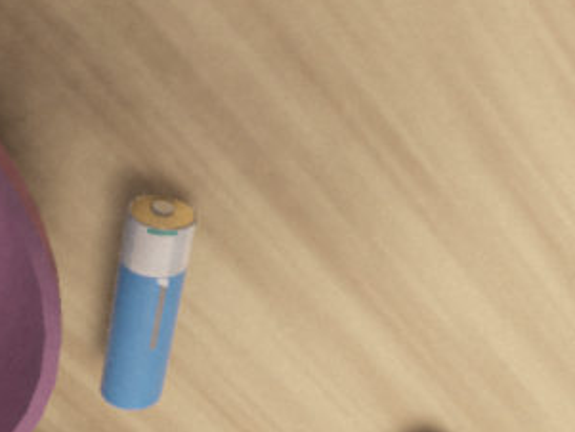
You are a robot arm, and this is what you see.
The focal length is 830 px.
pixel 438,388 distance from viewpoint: 20cm
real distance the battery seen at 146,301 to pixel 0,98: 5cm
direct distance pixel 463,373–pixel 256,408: 5cm
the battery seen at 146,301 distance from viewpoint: 18cm
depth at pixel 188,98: 17cm
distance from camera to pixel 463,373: 20cm
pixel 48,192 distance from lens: 19cm
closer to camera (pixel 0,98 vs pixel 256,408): pixel 0,98
